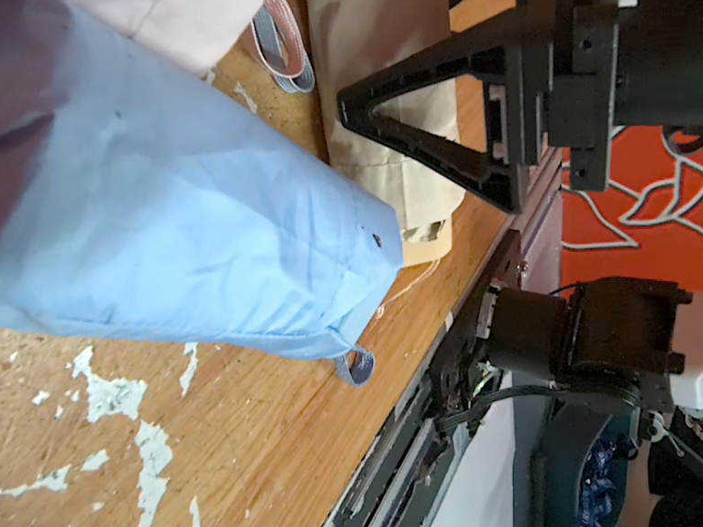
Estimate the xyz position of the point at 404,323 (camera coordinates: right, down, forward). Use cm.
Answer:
(3.3, 3.3, 38.0)

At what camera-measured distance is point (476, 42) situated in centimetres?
20.9

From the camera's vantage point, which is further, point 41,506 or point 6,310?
point 41,506

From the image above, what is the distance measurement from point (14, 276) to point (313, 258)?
9.1cm

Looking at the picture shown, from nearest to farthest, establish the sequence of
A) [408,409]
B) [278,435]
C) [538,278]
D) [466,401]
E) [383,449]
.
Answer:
[278,435] → [383,449] → [408,409] → [466,401] → [538,278]

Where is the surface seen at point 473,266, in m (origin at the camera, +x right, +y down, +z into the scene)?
(0.097, 0.001, 0.484)

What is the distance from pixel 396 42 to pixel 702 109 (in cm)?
11.5

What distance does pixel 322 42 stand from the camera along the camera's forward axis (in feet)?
0.765

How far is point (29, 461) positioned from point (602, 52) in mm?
211

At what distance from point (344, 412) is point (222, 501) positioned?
0.307ft

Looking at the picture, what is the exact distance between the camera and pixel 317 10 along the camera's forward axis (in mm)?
228

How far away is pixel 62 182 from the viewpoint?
0.335 ft

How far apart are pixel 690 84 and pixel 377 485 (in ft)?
0.883

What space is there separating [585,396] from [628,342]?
5.1cm

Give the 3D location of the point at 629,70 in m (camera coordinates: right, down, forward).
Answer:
(0.103, -0.067, 0.223)

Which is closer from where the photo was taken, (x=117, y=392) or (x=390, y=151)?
(x=117, y=392)

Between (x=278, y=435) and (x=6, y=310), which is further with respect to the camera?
(x=278, y=435)

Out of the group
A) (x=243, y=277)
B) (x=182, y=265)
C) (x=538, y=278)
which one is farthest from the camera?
(x=538, y=278)

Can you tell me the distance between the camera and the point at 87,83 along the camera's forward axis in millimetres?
106

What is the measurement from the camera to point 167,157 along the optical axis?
4.79 inches

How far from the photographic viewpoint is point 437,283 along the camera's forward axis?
0.419 metres

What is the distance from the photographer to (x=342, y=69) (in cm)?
23.6

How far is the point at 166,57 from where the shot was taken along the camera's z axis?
0.151 metres
